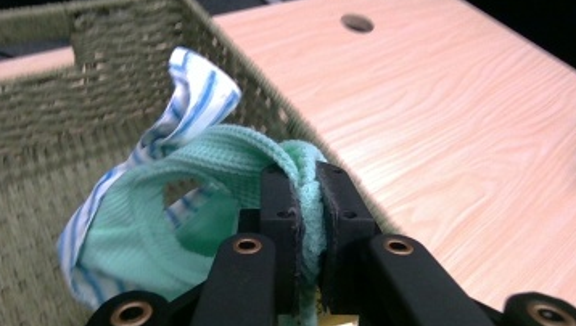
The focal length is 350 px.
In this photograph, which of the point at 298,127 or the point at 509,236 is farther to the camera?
the point at 509,236

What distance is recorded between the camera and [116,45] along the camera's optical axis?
26.3cm

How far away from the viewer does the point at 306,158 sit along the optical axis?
4.59 inches

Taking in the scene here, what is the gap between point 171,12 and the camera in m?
0.268

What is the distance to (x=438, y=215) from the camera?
12.85 inches

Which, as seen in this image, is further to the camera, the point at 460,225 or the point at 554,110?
the point at 554,110

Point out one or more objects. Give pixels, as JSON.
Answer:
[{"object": "blue-striped white cloth", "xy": [192, 108]}]

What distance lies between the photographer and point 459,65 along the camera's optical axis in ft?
1.625

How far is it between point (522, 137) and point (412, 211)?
0.204m

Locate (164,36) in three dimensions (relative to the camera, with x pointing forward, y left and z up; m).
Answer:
(0.279, 0.100, 0.103)

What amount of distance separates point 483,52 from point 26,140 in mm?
583

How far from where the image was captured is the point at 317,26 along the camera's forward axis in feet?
1.600

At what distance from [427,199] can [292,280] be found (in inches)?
11.26

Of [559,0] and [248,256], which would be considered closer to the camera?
[248,256]

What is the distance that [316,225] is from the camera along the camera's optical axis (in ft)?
0.297

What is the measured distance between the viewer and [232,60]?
0.230 metres

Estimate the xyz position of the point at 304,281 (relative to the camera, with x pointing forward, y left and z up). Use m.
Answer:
(0.087, -0.004, -0.030)

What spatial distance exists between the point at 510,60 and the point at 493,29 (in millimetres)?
80
